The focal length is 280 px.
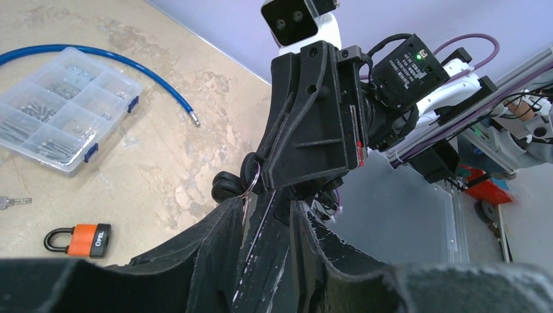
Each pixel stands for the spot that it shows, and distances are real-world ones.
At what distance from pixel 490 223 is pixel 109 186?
10.567 feet

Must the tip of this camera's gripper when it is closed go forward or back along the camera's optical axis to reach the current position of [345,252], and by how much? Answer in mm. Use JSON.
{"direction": "back", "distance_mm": 69}

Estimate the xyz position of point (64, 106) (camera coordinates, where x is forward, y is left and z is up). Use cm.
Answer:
(43.1, 33.7, 8.1)

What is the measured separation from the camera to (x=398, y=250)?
0.68 meters

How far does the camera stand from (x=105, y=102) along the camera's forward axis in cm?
46.5

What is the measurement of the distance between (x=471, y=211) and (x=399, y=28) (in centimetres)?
263.4

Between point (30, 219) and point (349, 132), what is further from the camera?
point (30, 219)

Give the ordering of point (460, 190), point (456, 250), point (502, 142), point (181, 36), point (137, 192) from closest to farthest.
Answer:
1. point (137, 192)
2. point (181, 36)
3. point (456, 250)
4. point (460, 190)
5. point (502, 142)

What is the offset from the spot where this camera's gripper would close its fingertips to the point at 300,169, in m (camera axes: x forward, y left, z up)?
(0.041, -0.022, 0.017)

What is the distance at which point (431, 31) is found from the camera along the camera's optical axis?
0.58m

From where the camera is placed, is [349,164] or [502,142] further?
[502,142]

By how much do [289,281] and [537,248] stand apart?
9.032 feet

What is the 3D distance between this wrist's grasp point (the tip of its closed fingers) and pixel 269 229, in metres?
0.41

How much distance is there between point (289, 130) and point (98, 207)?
0.38m

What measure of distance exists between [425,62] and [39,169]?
52.2cm

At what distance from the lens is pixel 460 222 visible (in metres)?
0.87

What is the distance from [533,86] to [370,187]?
40.9 centimetres

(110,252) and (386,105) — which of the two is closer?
(386,105)

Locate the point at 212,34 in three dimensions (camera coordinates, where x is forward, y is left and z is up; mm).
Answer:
(752, 183, 334)

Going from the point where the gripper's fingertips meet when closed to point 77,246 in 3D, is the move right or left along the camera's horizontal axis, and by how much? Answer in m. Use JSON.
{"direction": "left", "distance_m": 0.263}

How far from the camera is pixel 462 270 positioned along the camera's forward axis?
3.3 cm

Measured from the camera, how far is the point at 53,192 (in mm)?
402

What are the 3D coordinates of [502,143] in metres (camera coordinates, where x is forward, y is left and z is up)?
(1.151, -0.921, 0.063)

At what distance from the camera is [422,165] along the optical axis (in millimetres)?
844

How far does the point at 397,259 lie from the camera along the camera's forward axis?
0.66 meters

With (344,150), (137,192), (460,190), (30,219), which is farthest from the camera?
(460,190)

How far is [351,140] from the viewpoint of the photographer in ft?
0.71
